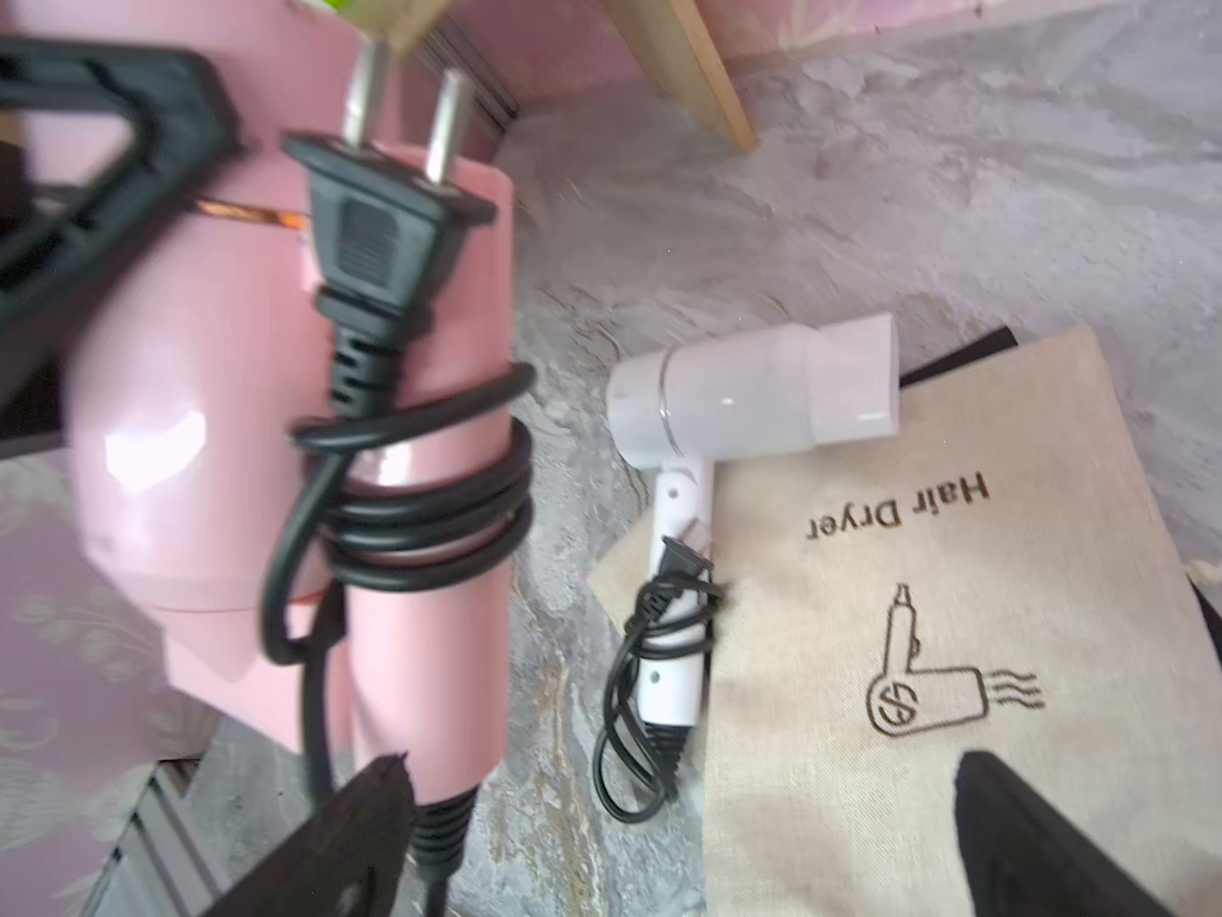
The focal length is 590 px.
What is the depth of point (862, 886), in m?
0.236
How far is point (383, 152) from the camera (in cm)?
11.0
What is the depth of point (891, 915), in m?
0.227
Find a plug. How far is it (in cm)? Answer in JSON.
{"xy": [397, 218], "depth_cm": 10.5}
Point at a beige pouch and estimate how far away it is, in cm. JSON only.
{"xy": [960, 603], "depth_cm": 26.2}
